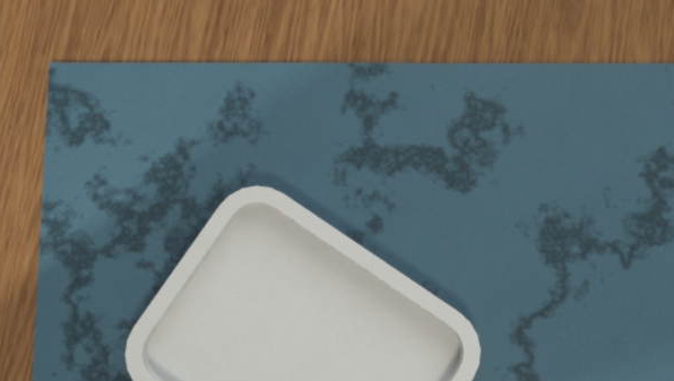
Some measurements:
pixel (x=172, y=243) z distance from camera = 38.7 centimeters
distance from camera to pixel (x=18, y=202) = 39.4 centimeters
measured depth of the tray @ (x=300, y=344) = 37.6 centimeters
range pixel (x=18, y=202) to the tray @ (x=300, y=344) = 14.2 centimeters
